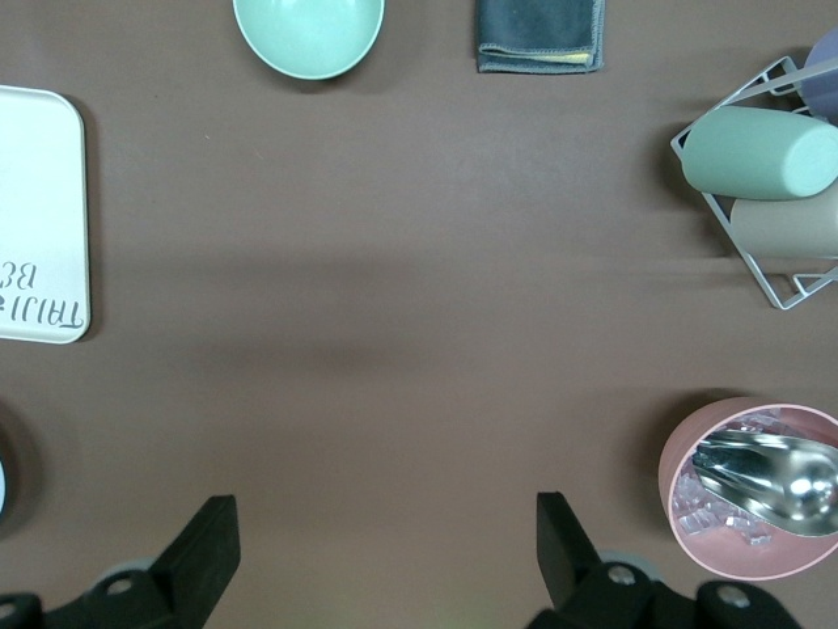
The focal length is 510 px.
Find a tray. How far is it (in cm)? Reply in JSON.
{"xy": [45, 287], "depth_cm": 55.4}
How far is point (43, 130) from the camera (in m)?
0.52
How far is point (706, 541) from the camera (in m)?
0.55
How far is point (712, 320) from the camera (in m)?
0.56
